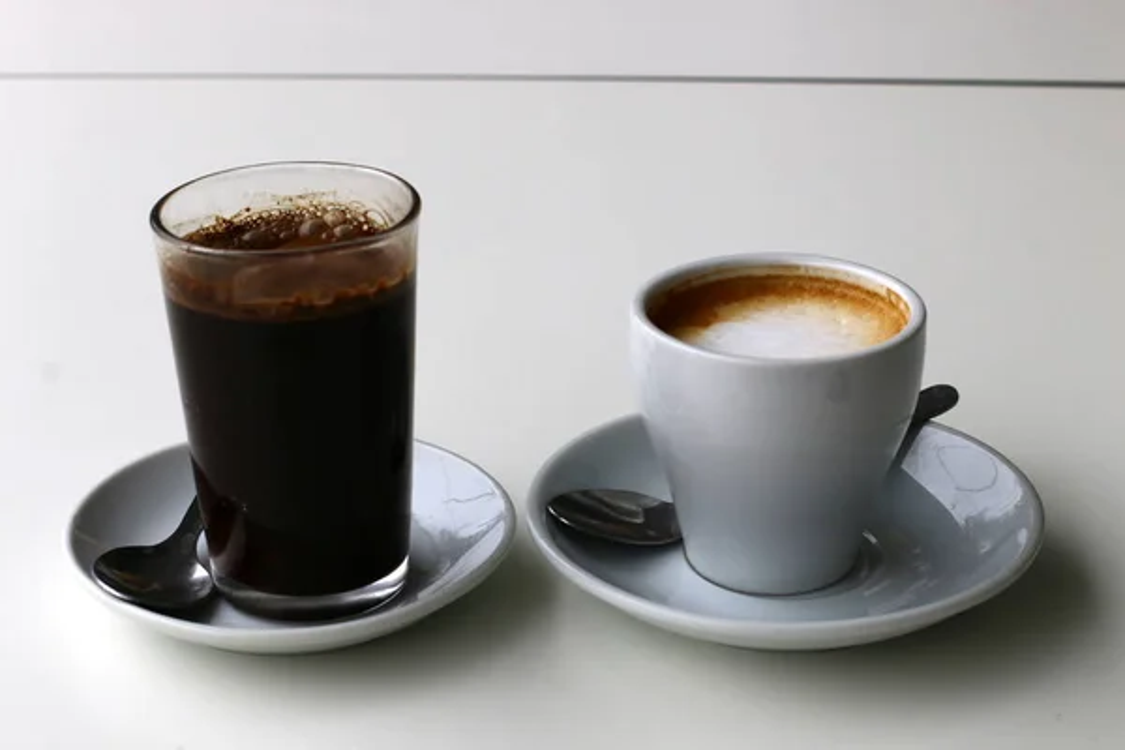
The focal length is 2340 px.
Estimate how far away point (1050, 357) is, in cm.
72.9
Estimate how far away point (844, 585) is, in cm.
57.6
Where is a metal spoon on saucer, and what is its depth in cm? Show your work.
Location: (660, 516)
Edge pixels: (563, 524), (957, 400)
Span in pixels = √((957 - 563)² + (524 - 400)²) = 413 px
Actual span ≈ 10.5 cm
Depth = focal length × actual span / span in pixels = 2340 × 10.5 / 413 = 59.5 cm
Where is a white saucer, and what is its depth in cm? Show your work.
Location: (891, 578)
Edge pixels: (542, 548), (1041, 540)
Span in pixels = √((1041 - 542)² + (548 - 540)²) = 499 px
Actual span ≈ 12.3 cm
Depth = focal length × actual span / span in pixels = 2340 × 12.3 / 499 = 57.7 cm
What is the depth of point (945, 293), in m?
0.79
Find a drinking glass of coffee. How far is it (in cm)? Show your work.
Location: (295, 377)
Edge pixels: (280, 164), (314, 614)
Span in pixels = √((314 - 280)² + (614 - 164)²) = 451 px
Actual span ≈ 10.7 cm
Depth = focal length × actual span / span in pixels = 2340 × 10.7 / 451 = 55.5 cm
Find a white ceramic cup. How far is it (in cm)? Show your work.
Location: (777, 437)
Edge pixels: (762, 591), (792, 254)
Span in pixels = √((792 - 762)² + (591 - 254)²) = 338 px
Actual span ≈ 8.1 cm
Depth = focal length × actual span / span in pixels = 2340 × 8.1 / 338 = 56.1 cm
